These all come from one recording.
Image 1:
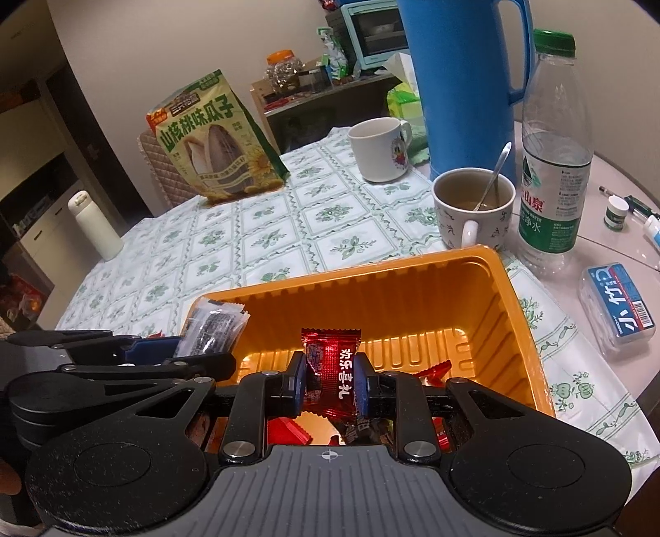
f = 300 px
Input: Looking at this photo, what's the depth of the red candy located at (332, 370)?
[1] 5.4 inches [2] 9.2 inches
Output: 1
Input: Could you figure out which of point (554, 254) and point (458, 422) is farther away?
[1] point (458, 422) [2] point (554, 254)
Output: 2
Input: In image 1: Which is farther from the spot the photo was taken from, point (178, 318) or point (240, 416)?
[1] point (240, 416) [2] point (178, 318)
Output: 2
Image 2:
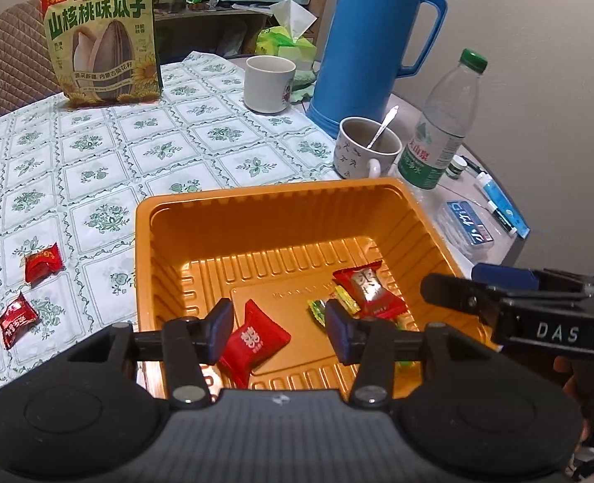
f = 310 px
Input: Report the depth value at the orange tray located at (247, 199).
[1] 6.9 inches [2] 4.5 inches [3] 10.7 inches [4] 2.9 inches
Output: 3
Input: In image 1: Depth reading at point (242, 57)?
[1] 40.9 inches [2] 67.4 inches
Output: 1
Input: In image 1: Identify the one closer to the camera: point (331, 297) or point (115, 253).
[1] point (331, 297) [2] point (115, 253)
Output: 1
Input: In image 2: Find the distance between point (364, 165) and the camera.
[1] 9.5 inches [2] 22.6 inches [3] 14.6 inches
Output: 3
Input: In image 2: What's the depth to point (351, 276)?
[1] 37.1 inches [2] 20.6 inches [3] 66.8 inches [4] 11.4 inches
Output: 4
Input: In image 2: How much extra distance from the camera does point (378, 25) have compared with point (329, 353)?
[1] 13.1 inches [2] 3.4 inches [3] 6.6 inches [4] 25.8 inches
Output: 2
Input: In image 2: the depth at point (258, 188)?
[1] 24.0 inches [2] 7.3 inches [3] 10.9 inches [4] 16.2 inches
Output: 3
